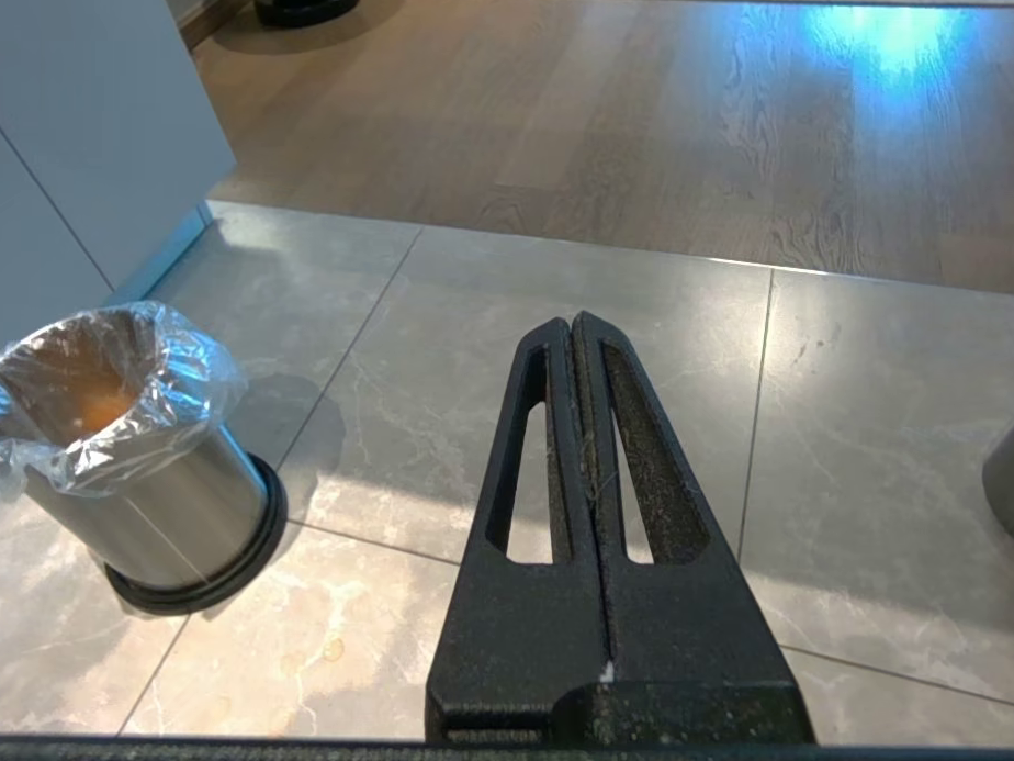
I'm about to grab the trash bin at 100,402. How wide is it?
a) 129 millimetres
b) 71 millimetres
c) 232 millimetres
c
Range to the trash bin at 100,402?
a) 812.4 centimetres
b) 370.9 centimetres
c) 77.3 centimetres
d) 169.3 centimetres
c
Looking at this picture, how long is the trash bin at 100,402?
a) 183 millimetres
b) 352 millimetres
b
